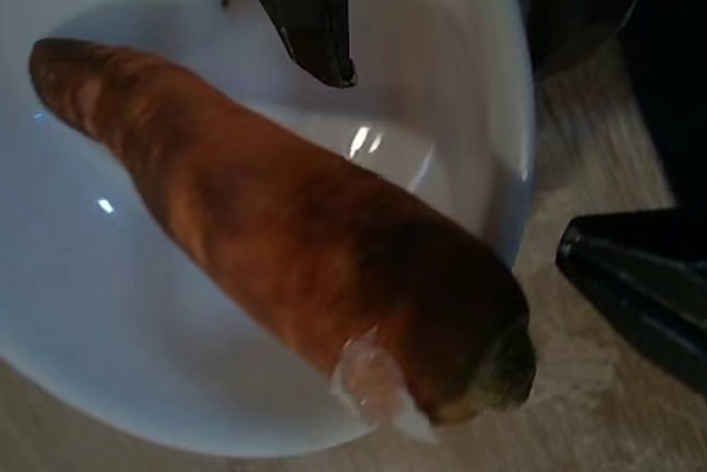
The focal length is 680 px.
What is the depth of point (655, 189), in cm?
14.5
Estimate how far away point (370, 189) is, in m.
0.090
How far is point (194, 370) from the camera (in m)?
0.150
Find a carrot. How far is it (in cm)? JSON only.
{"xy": [333, 255], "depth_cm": 8.4}
